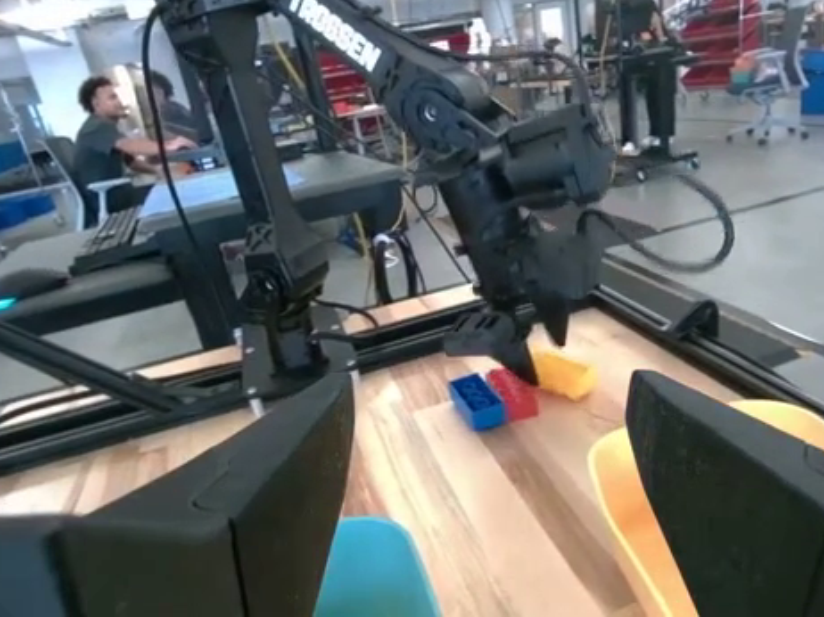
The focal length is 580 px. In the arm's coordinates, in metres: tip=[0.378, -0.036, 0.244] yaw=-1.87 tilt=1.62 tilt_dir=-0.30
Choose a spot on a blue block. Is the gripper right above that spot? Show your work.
Blue block: at (478, 403)
Spot straight below the gripper: below the picture
Offset right in the picture ≈ -0.010 m
Offset up in the picture ≈ 0.371 m
Picture right, in the arm's axes = (cos(yaw), sin(yaw)) = (cos(-1.87), sin(-1.87)) = (-0.295, -0.956)
Picture up, in the arm's axes = (-sin(yaw), cos(yaw)) = (0.956, -0.295)
Move = offset right * picture right + offset up * picture up = -0.010 * (-0.295, -0.956) + 0.371 * (0.956, -0.295) = (0.358, -0.100) m
Goal = tip + move = (0.378, -0.036) + (0.358, -0.100) = (0.736, -0.136) m
Length of the move = sqrt(0.358^2 + (-0.100)^2) = 0.372 m
Lined up (within 0.02 m)? 0.372 >= 0.02, so no
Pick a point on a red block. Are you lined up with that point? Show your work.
Red block: at (510, 387)
Spot straight below the gripper: below the picture
Offset right in the picture ≈ 0.023 m
Offset up in the picture ≈ 0.388 m
Picture right, in the arm's axes = (cos(yaw), sin(yaw)) = (cos(-1.87), sin(-1.87)) = (-0.295, -0.956)
Picture up, in the arm's axes = (-sin(yaw), cos(yaw)) = (0.956, -0.295)
Move = offset right * picture right + offset up * picture up = 0.023 * (-0.295, -0.956) + 0.388 * (0.956, -0.295) = (0.364, -0.136) m
Goal = tip + move = (0.378, -0.036) + (0.364, -0.136) = (0.742, -0.172) m
Length of the move = sqrt(0.364^2 + (-0.136)^2) = 0.389 m
Lined up (within 0.02 m)? 0.389 >= 0.02, so no
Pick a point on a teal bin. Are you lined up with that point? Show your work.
Teal bin: at (377, 582)
Spot straight below the gripper: below the picture
Offset right in the picture ≈ -0.080 m
Offset up in the picture ≈ 0.165 m
Picture right, in the arm's axes = (cos(yaw), sin(yaw)) = (cos(-1.87), sin(-1.87)) = (-0.295, -0.956)
Picture up, in the arm's axes = (-sin(yaw), cos(yaw)) = (0.956, -0.295)
Move = offset right * picture right + offset up * picture up = -0.080 * (-0.295, -0.956) + 0.165 * (0.956, -0.295) = (0.181, 0.028) m
Goal = tip + move = (0.378, -0.036) + (0.181, 0.028) = (0.559, -0.008) m
Length of the move = sqrt(0.181^2 + 0.028^2) = 0.183 m
Lined up (within 0.02 m)? 0.183 >= 0.02, so no
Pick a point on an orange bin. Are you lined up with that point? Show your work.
Orange bin: at (618, 477)
Spot straight below the gripper: below the picture
Offset right in the picture ≈ 0.072 m
Offset up in the picture ≈ 0.211 m
Picture right, in the arm's axes = (cos(yaw), sin(yaw)) = (cos(-1.87), sin(-1.87)) = (-0.295, -0.956)
Picture up, in the arm's axes = (-sin(yaw), cos(yaw)) = (0.956, -0.295)
Move = offset right * picture right + offset up * picture up = 0.072 * (-0.295, -0.956) + 0.211 * (0.956, -0.295) = (0.180, -0.131) m
Goal = tip + move = (0.378, -0.036) + (0.180, -0.131) = (0.558, -0.167) m
Length of the move = sqrt(0.180^2 + (-0.131)^2) = 0.223 m
Lined up (within 0.02 m)? 0.223 >= 0.02, so no
